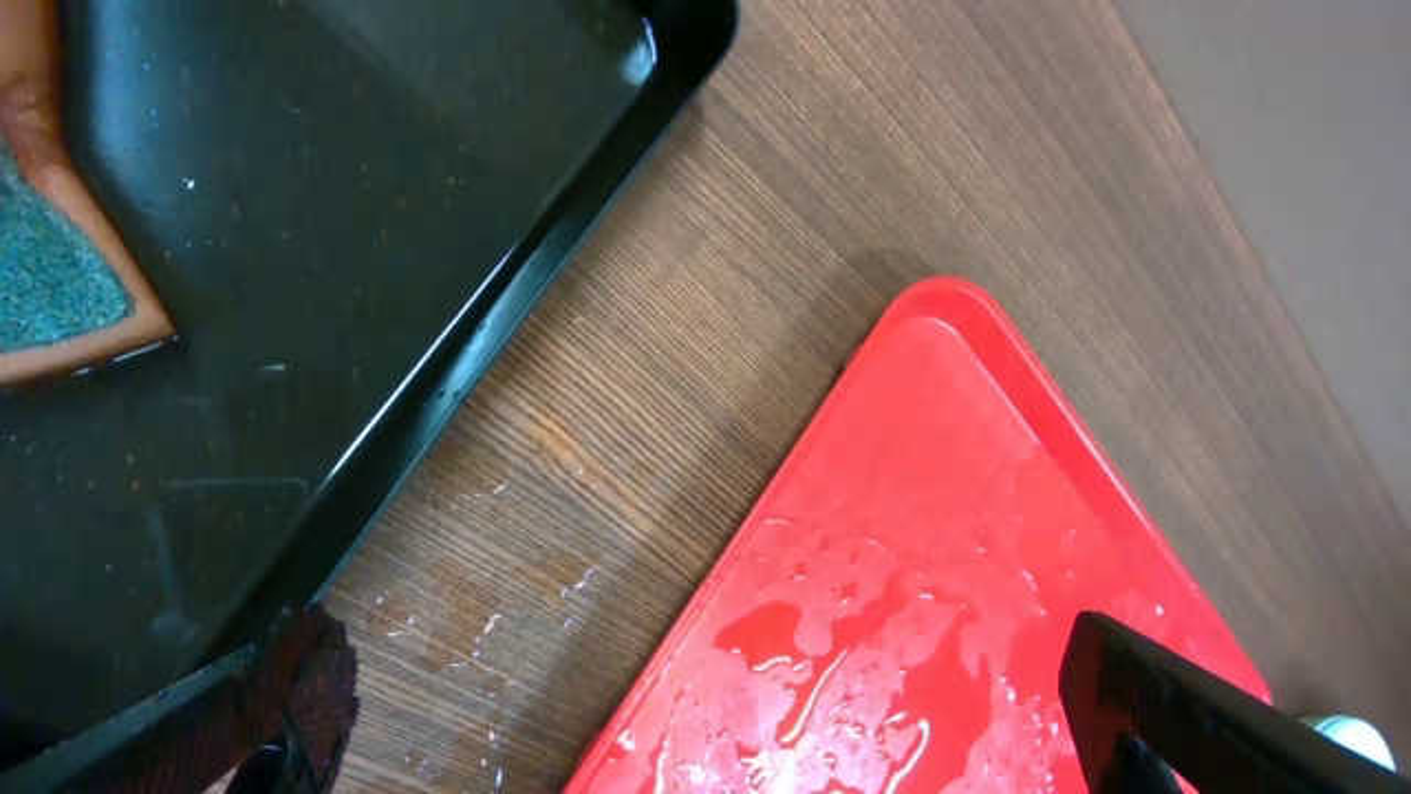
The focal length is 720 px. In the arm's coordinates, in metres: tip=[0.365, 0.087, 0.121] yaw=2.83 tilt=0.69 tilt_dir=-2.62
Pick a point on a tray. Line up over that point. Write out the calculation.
Tray: pixel (360, 157)
Going straight down, the gripper lands at: (481, 524)
Gap right in the image ~ -0.036 m
Gap up in the image ~ 0.102 m
Image right, in the arm's axes = (cos(yaw), sin(yaw)) = (cos(2.83), sin(2.83)) = (-0.952, 0.307)
Image up, in the arm's axes = (-sin(yaw), cos(yaw)) = (-0.307, -0.952)
Move = gap right * image right + gap up * image up = -0.036 * (-0.952, 0.307) + 0.102 * (-0.307, -0.952) = (0.003, -0.108) m
Target = tip + move = (0.365, 0.087) + (0.003, -0.108) = (0.368, -0.021) m
Length of the move = sqrt(0.003**2 + (-0.108)**2) = 0.108 m
Lined up before moving (within 0.02 m)? 0.108 >= 0.02, so no
